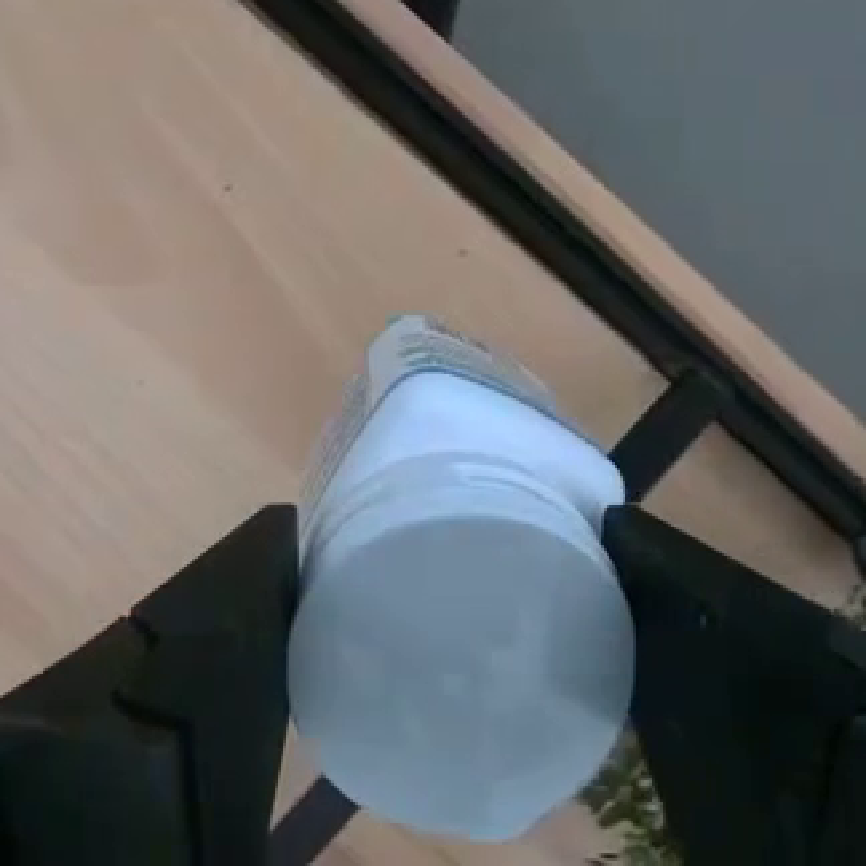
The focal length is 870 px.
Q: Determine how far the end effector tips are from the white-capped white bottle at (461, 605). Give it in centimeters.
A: approximately 2.2 cm
